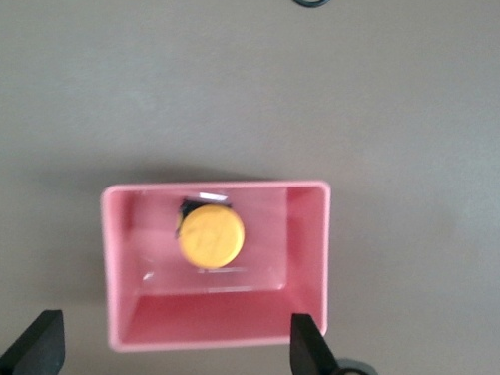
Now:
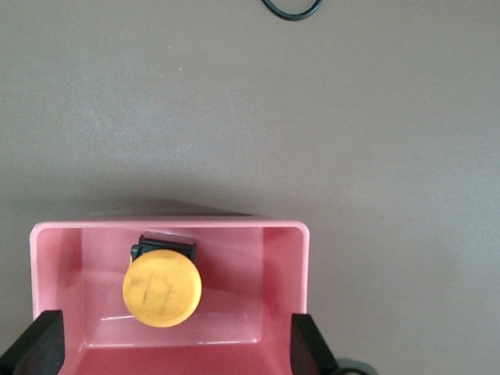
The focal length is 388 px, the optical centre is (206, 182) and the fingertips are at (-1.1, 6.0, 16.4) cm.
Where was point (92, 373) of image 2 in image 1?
[147, 313]
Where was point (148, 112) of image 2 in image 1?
[186, 92]
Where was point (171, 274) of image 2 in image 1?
[219, 224]
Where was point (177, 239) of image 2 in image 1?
[215, 200]
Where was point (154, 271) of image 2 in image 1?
[205, 222]
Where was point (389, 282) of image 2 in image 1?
[396, 236]
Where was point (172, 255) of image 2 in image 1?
[219, 210]
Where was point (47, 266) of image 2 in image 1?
[114, 222]
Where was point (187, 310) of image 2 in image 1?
[231, 254]
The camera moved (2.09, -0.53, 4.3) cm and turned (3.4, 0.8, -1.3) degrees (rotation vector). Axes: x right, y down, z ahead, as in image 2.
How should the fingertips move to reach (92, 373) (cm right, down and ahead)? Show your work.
In image 1: (147, 313)
Lens distortion: small
Without the rotation = (147, 313) rotated by (-3.4, -0.8, 1.3) degrees = (137, 338)
Disparity in x = 137 - 92 = 45 px
Pixels from centre = 137 - 206 = -69 px
Depth = (focal length * move right - pixels from centre * move ahead) / disparity = (388 * 2.09 - (-69) * 4.3) / 45 = (810.92 - (-296.7)) / 45 = 1107.62 / 45 = 24.6 cm
Right of the camera = (x - centre x) * depth / focal length = (92 - 206) * 24.6 / 388 = -7.2 cm
Down from the camera = (y - centre y) * depth / focal length = (373 - 182) * 24.6 / 388 = 12.1 cm
Offset = (right, down, depth) - fingertips = (-7.2, 12.1, 24.6) - (-1.1, 6.0, 16.4) = (-6.1, 6.1, 8.2) cm
Between the fingers? no
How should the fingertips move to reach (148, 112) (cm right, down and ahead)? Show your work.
In image 1: (186, 92)
Lens distortion: small
Without the rotation = (186, 92) rotated by (-3.4, -0.8, 1.3) degrees = (183, 115)
Disparity in x = 183 - 148 = 35 px
Pixels from centre = 183 - 206 = -23 px
Depth = (focal length * move right - pixels from centre * move ahead) / disparity = (388 * 2.09 - (-23) * 4.3) / 35 = (810.92 - (-98.9)) / 35 = 909.82 / 35 = 26.0 cm
Right of the camera = (x - centre x) * depth / focal length = (148 - 206) * 26.0 / 388 = -3.9 cm
Down from the camera = (y - centre y) * depth / focal length = (112 - 182) * 26.0 / 388 = -4.7 cm
Offset = (right, down, depth) - fingertips = (-3.9, -4.7, 26.0) - (-1.1, 6.0, 16.4) = (-2.8, -10.7, 9.6) cm
Between the fingers? no
